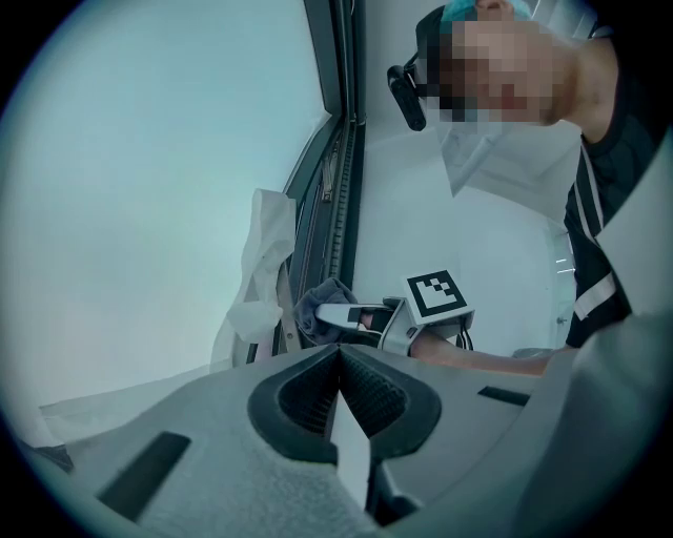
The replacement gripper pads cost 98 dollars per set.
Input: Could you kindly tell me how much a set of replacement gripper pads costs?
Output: A set of replacement gripper pads costs 98 dollars.
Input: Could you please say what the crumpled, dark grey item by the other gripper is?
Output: A piece of cloth
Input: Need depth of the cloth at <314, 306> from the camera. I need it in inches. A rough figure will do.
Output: Approximately 9 inches
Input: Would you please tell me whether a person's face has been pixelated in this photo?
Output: Yes, the person's face has been pixelated.
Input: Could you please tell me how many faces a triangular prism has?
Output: A triangular prism has five faces.
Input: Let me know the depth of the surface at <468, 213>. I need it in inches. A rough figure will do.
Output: Approximately 16 inches
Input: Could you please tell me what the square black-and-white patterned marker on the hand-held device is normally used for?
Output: It is normally used to help a camera track the position and orientation of the device.
